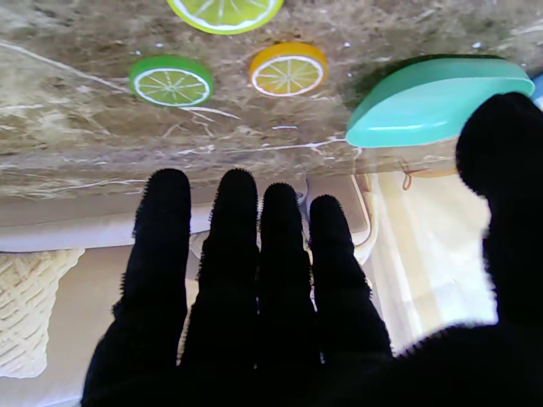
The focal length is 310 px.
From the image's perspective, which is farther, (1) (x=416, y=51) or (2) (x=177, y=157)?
(2) (x=177, y=157)

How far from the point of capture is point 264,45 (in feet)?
0.586

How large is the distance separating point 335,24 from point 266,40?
39mm

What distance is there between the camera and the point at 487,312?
0.491m

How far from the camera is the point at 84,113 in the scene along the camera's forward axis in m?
0.237

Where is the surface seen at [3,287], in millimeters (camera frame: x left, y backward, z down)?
(388, -443, 121)

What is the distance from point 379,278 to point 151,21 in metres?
0.483

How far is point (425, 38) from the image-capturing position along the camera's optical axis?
7.30 inches

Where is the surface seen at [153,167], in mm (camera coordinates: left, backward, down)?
(138, -361, -43)

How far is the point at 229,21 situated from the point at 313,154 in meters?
0.236

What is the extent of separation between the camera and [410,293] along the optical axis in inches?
19.83

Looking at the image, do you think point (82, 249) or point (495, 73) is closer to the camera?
point (495, 73)

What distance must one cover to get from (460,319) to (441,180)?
27.4 centimetres

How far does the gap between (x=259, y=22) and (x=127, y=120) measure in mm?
151

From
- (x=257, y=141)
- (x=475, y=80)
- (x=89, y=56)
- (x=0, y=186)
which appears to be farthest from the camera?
(x=0, y=186)

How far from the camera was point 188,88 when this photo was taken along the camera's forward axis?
0.204m

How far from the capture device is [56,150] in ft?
0.992

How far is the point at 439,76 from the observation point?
0.671 feet

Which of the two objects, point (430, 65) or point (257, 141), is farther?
point (257, 141)

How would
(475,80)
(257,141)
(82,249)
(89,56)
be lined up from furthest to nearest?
(82,249) → (257,141) → (475,80) → (89,56)

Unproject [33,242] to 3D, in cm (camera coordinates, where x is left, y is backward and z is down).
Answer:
(36.5, -47.1, 6.0)

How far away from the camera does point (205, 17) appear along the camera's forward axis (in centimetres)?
15.0

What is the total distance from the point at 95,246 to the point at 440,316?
558mm
